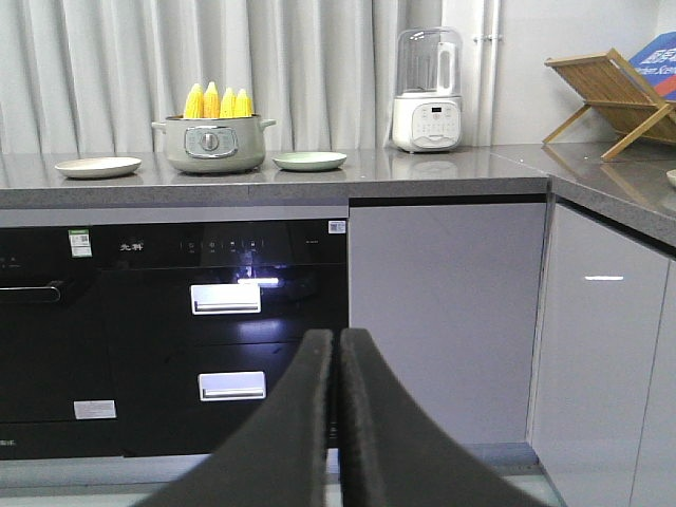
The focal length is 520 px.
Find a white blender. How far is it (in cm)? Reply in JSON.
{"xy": [428, 94], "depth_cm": 158.2}
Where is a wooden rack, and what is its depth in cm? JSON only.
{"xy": [612, 97], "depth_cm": 149.6}
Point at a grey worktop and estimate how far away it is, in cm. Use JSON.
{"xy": [423, 163], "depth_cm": 141.7}
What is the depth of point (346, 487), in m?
0.093
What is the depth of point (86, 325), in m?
1.256
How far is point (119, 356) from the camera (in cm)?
128.5
